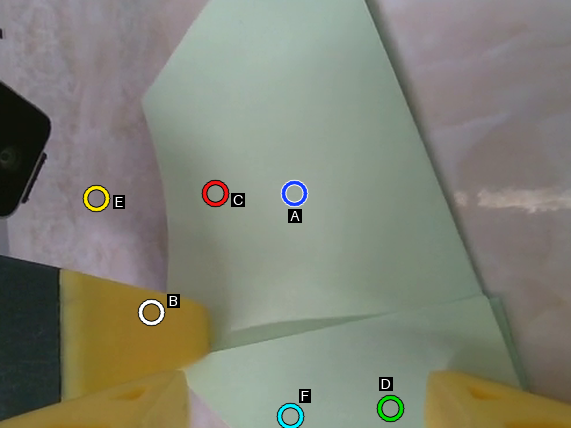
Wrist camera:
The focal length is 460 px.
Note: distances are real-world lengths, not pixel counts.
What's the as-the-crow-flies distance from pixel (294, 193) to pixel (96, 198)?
184 millimeters
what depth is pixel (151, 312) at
133 millimeters
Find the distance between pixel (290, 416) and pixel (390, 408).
41 millimeters
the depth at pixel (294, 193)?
129 millimeters
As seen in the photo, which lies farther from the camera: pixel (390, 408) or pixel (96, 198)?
pixel (96, 198)
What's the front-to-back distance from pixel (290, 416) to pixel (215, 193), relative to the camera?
30 millimeters
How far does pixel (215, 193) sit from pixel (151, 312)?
50 millimeters
